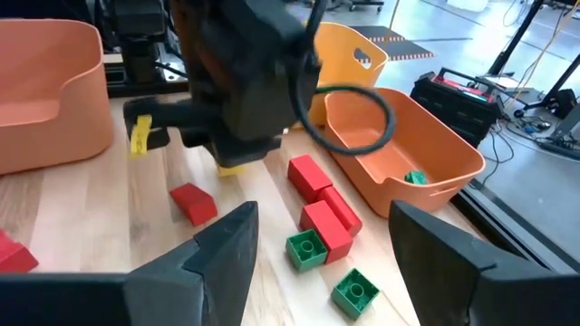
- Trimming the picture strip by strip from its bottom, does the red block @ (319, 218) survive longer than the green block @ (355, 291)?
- Yes
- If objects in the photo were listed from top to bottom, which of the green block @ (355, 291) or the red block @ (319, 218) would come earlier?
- The red block
